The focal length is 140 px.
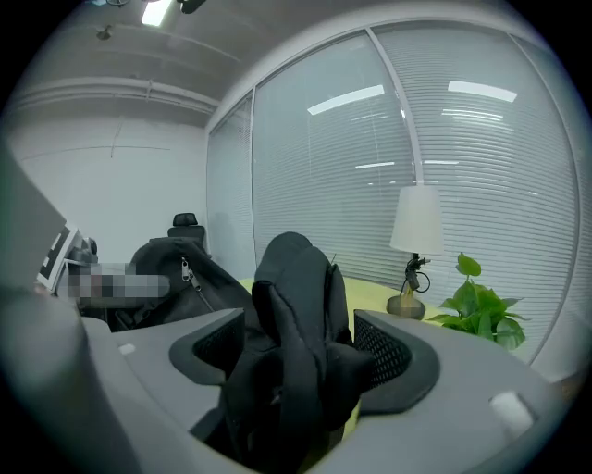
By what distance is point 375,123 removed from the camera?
0.515 meters

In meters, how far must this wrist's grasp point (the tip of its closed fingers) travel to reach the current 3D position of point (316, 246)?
0.703

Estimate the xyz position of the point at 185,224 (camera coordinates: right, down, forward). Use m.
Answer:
(-1.524, -0.194, 1.632)

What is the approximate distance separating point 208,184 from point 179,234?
78.5 cm

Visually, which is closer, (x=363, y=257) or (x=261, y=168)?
(x=363, y=257)

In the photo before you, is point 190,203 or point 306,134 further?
point 190,203

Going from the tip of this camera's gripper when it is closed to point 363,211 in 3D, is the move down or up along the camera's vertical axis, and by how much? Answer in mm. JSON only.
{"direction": "up", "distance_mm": 183}

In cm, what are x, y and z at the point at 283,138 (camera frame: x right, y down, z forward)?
(-8.6, -69.8, 85.1)

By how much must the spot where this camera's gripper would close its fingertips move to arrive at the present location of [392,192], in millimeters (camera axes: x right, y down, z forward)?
(438, -260, 427)

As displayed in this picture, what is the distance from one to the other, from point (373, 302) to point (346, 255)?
29.0cm

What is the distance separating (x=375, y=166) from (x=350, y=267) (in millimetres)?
513

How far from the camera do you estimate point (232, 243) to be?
138.7 cm

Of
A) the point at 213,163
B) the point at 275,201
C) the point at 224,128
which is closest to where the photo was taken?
the point at 275,201

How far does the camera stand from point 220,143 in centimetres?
140.8

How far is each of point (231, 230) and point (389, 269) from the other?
1.372 meters

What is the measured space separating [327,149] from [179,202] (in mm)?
2011

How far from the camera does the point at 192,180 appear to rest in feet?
5.515

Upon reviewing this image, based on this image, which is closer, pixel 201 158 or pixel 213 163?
pixel 213 163

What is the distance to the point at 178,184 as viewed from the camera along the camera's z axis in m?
1.547

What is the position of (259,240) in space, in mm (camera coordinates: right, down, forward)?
(-295, 14, 1110)

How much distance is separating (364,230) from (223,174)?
1.532 metres

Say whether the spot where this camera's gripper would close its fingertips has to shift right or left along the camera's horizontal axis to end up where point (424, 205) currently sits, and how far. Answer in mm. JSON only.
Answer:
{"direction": "right", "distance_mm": 337}

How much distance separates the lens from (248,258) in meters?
1.233

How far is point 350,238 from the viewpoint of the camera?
68.0cm

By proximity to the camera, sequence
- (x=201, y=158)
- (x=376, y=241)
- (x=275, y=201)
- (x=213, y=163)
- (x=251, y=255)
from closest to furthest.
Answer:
(x=376, y=241), (x=275, y=201), (x=251, y=255), (x=213, y=163), (x=201, y=158)

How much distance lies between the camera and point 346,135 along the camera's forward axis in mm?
612

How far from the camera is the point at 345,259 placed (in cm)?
70.4
